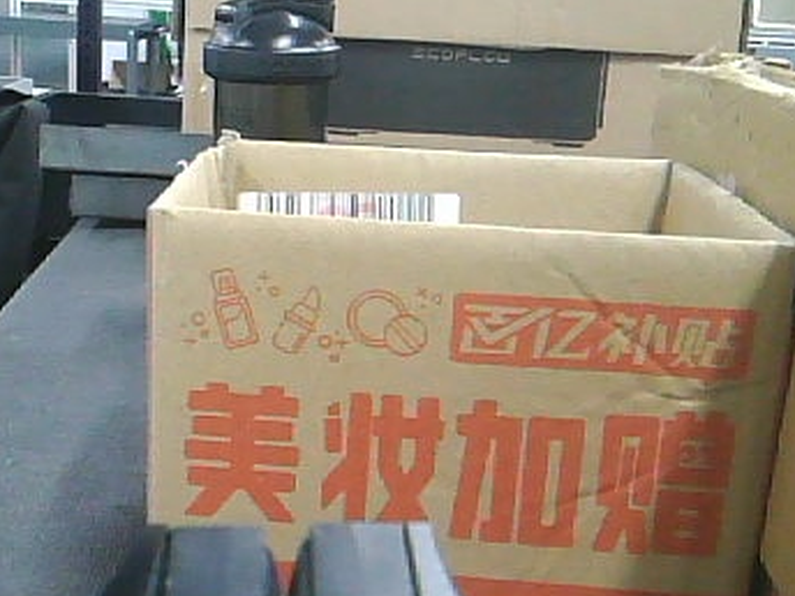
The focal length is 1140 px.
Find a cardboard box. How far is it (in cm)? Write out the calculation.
Location: (546, 377)
Endpoints: (151, 375), (772, 430)
Size in the image = √((772 − 151)² + (430 − 375)²) = 623 px
True size ≈ 19.9 cm
Distance = focal length × true size ÷ size in the image = 1140 × 19.9 ÷ 623 = 36.4 cm
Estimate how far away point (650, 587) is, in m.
0.381
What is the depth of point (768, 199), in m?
0.390
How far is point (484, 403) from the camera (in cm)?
36.5
